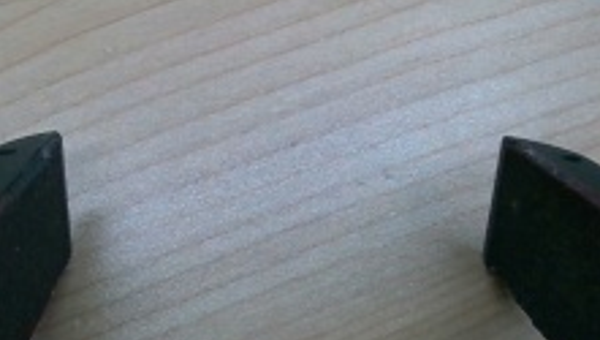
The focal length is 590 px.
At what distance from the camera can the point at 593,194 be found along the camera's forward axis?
95 millimetres

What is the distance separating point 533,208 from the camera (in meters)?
0.113

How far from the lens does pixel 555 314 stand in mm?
106

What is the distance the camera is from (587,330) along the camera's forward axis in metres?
0.097
